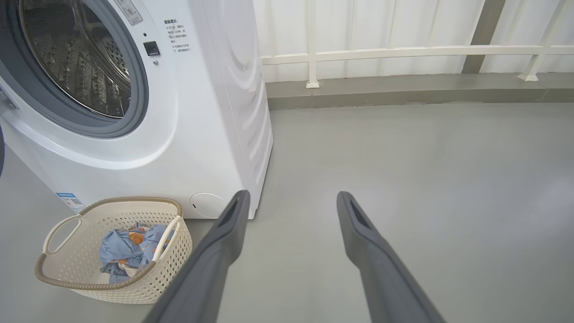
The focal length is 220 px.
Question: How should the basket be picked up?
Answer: It should be grasped by its handles and kept level while it is lifted.

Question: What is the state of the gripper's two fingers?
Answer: Apart, with nothing held between them.

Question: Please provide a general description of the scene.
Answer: A white front-loading appliance stands on a smooth grey floor, with a cream-coloured basket in front of it. A pale railing runs along a low ledge in the background. Two dark gripper fingers extend into view from the bottom of the image.

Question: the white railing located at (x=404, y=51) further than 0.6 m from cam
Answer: Yes

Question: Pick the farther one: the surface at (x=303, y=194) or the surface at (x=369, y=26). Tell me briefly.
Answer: The surface at (x=369, y=26), by depth.

